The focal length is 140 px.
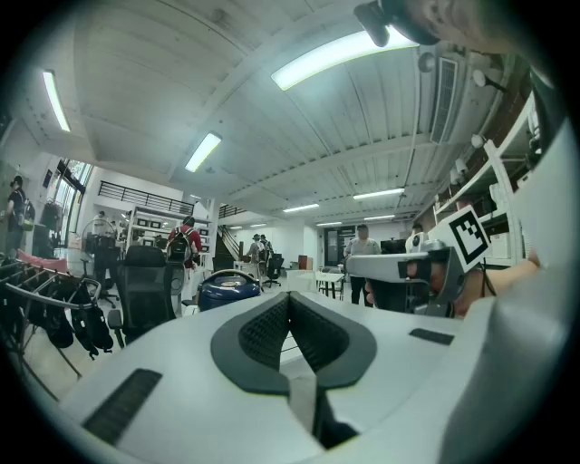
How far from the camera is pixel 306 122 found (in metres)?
1.632

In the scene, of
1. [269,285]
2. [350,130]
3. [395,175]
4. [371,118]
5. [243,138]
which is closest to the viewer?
[371,118]

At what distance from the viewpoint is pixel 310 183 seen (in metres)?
3.414

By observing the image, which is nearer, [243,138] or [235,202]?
[243,138]

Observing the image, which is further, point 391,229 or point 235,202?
point 391,229

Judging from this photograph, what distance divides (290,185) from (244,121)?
209.9 cm

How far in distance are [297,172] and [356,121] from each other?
1484 millimetres

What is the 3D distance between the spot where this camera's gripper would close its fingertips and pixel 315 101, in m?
1.996

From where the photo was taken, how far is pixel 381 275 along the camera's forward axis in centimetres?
14.6

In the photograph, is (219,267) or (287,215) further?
(287,215)

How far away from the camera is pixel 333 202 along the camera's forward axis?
172.91 inches

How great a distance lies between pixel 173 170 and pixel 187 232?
1.693 metres

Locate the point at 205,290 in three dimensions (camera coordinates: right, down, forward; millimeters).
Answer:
(-329, 252, 465)

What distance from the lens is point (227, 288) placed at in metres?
0.467

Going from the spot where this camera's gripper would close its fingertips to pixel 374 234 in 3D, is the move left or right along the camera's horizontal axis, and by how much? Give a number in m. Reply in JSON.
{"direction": "right", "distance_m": 3.697}

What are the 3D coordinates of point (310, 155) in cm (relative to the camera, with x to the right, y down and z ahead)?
(40.9, -133.1, 234.6)

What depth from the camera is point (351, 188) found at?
3568 mm

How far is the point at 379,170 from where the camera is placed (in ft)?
8.493

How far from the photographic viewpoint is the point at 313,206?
12.894ft

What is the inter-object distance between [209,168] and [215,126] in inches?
30.69

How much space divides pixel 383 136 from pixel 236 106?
7.165 ft

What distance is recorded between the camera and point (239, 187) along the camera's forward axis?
12.056 ft

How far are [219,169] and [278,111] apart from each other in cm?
195.4

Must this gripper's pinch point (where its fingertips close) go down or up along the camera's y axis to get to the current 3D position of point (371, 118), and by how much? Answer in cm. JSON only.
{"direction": "up", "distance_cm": 153.4}

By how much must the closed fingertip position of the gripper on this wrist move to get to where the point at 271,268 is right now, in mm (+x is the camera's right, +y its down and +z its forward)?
(-524, 1222, 3952)

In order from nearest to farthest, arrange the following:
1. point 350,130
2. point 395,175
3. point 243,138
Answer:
point 350,130 → point 243,138 → point 395,175

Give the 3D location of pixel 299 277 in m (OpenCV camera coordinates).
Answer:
(0.168, 0.758, 1.966)
